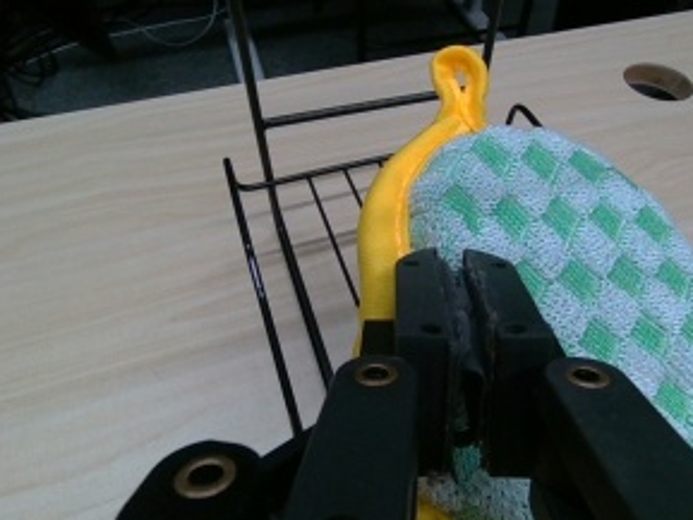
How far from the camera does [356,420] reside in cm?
6.3

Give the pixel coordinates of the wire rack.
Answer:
(284,255)

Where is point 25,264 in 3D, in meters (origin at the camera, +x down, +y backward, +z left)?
(0.002, -0.265, 0.152)

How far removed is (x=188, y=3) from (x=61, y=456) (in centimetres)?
176.1

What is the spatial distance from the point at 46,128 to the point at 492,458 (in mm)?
341

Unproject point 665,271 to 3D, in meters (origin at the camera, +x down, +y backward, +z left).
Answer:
(0.003, -0.137, -0.090)

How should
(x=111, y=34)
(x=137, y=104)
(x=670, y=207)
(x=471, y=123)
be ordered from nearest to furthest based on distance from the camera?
(x=471, y=123) < (x=670, y=207) < (x=137, y=104) < (x=111, y=34)

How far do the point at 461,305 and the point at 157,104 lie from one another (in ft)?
1.00

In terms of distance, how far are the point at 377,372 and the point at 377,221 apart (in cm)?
6.7

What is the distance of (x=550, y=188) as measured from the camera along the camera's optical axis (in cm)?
14.8

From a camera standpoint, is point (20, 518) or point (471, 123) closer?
point (471, 123)

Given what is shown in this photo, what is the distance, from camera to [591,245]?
137mm

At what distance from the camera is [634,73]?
0.36m

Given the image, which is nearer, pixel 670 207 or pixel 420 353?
pixel 420 353

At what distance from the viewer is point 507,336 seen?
0.253 feet

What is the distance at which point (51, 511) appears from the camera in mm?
192

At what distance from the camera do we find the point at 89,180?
0.990 ft

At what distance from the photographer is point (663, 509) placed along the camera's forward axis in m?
0.05
